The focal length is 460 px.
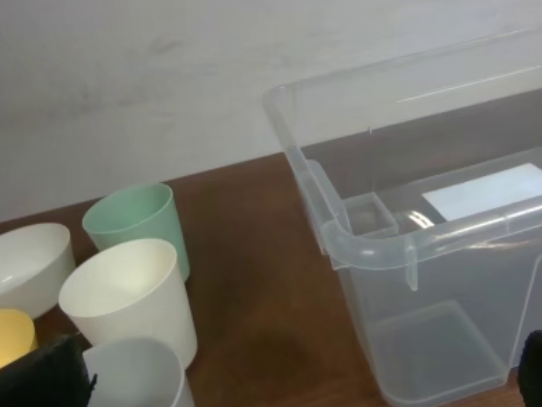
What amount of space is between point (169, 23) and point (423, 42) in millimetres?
327

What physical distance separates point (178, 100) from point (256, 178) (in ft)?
0.46

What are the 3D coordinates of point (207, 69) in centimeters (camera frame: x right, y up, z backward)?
(-7.7, 16.6, -56.8)

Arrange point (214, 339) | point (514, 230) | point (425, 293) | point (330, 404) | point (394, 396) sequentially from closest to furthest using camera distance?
point (514, 230), point (425, 293), point (394, 396), point (330, 404), point (214, 339)

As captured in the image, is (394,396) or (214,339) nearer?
(394,396)

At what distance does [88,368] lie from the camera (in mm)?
240

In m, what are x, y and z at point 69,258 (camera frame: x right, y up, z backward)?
(-0.186, -0.050, -0.437)

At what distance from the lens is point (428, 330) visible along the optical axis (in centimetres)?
22.5

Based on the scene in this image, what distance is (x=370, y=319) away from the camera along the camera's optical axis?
0.22m

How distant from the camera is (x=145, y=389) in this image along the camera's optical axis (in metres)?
0.25

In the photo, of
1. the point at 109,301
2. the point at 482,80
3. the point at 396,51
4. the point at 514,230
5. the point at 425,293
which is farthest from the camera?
the point at 396,51

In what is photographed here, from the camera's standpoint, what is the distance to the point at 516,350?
25.3cm

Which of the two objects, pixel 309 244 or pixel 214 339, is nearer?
pixel 214 339

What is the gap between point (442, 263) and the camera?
197 millimetres

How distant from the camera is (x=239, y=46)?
0.56 m

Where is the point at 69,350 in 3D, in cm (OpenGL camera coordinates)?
(-4.0, -2.9, -9.4)

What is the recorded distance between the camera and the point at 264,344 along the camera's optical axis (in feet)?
1.10

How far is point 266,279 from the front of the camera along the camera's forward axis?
400mm

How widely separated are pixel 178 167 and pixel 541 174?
43.6 cm

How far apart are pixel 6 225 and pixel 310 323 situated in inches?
17.85

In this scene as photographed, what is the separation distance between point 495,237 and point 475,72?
295 millimetres

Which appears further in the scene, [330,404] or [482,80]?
[482,80]

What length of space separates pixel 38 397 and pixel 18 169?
58.0cm
